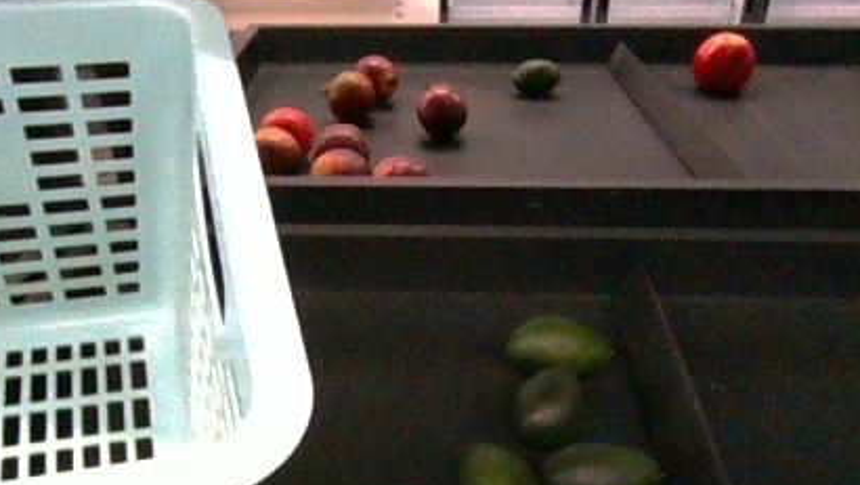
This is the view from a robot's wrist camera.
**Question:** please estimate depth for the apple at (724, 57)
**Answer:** about 135.5 cm

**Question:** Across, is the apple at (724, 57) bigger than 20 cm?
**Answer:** no

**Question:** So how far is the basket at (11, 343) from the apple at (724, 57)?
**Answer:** about 125.3 cm

